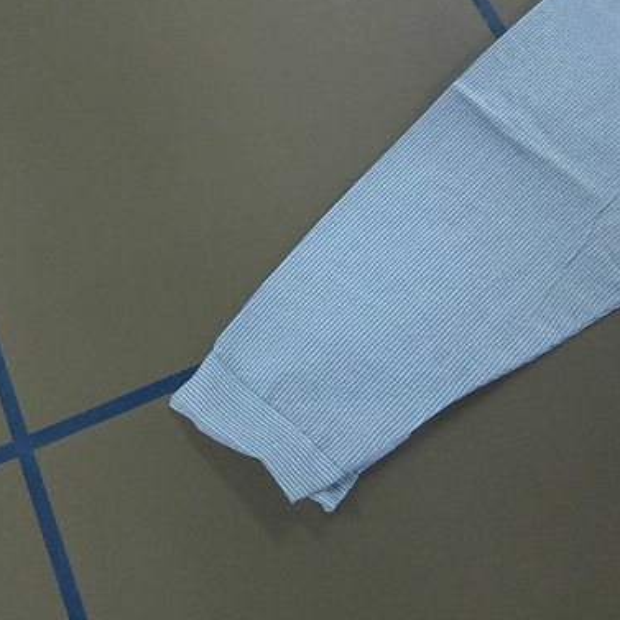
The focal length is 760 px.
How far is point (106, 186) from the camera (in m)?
0.521
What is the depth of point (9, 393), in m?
0.483
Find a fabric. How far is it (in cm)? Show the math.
Pixel: (559, 180)
Edges: (433, 108), (617, 305)
Span in the image = √((617 - 433)² + (305 - 108)²) = 270 px
Physical span ≈ 17.1 cm
Distance = focal length × physical span / span in the image = 760 × 17.1 / 270 = 48.1 cm
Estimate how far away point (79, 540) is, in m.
0.456
